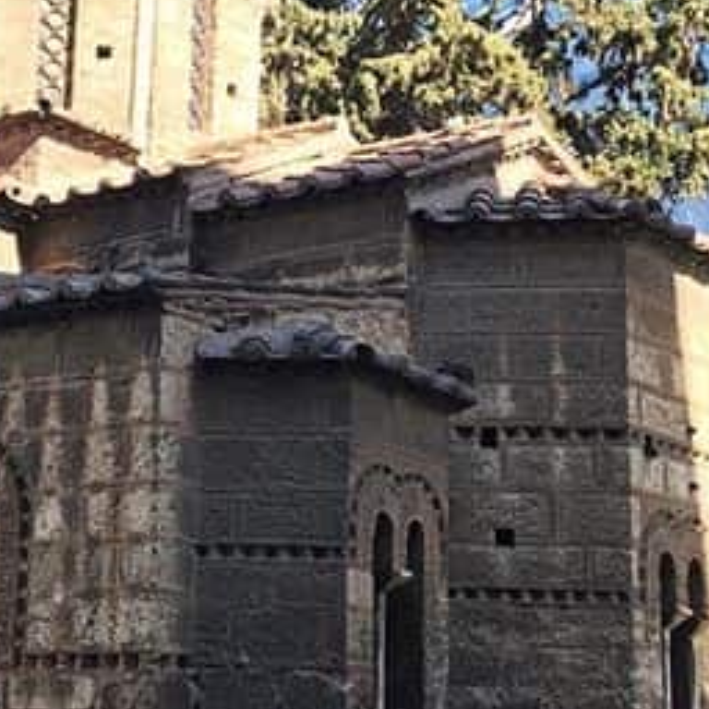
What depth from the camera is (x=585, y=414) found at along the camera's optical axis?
10942 mm

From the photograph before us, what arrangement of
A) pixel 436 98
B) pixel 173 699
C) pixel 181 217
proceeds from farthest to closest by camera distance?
pixel 436 98
pixel 181 217
pixel 173 699

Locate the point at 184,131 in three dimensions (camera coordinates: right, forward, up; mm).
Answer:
(-1312, 14750, 1720)

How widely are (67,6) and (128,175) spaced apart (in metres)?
2.63

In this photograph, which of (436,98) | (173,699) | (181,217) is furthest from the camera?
(436,98)

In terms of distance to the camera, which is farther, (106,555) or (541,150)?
(541,150)

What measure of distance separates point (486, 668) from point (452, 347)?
181 cm

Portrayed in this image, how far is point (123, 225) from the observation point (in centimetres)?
1245

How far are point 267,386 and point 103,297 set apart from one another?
94 cm

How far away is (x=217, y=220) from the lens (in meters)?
12.1

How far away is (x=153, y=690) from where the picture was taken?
30.1 feet

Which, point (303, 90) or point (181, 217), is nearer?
point (181, 217)

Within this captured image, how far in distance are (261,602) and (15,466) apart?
1.57 m

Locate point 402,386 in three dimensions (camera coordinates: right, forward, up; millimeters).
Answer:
(248, 10069, -165)

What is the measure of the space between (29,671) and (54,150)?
526 centimetres

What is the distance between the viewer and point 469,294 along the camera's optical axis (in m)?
11.1

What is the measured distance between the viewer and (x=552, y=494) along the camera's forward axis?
10.8 meters

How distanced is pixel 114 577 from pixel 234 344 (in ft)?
4.20

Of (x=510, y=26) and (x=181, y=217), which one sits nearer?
(x=181, y=217)

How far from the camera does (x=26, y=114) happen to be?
13.7 metres

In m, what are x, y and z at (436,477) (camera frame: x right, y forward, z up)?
(0.44, 10.53, -0.67)

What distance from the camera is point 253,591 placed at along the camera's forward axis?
934cm

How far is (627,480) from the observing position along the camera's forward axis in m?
10.8
